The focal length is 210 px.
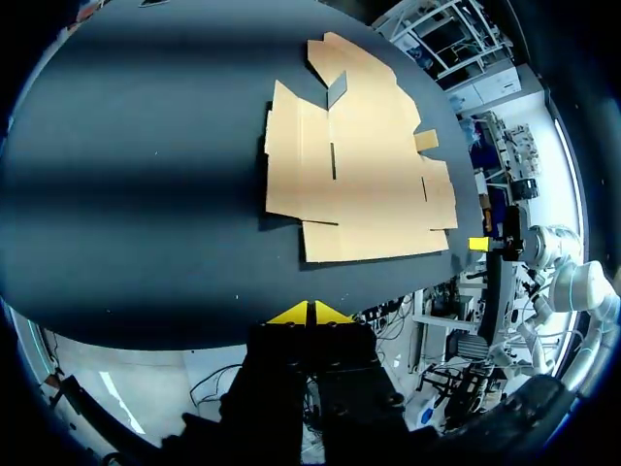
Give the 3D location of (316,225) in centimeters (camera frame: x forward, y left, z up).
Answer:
(18.7, -0.4, 0.2)

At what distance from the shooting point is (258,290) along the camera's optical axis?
0.520ft

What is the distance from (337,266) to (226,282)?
0.11 meters

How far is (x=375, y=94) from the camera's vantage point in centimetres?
27.7

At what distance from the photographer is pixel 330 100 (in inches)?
8.43

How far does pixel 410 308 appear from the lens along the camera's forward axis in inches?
56.77

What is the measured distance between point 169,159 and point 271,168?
88mm

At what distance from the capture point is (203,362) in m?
0.63

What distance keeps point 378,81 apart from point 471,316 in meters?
2.24

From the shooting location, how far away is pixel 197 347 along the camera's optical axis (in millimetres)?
126

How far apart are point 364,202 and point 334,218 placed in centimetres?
4.9

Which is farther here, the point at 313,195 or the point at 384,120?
the point at 384,120

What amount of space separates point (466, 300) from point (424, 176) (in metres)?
2.00

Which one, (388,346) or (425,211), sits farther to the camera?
(388,346)

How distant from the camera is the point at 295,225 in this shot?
182 millimetres

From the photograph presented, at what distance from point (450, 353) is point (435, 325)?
358 millimetres

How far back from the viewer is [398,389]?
134.0 cm

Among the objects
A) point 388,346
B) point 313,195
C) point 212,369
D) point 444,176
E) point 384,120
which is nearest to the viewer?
point 313,195

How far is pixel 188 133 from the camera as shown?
0.14m

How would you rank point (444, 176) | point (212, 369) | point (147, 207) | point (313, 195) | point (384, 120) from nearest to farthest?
point (147, 207) < point (313, 195) < point (384, 120) < point (444, 176) < point (212, 369)

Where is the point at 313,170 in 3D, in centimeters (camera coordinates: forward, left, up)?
(19.6, -0.2, 5.7)

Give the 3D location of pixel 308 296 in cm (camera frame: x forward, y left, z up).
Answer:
(18.0, 0.4, -6.3)

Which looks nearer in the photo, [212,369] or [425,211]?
[425,211]
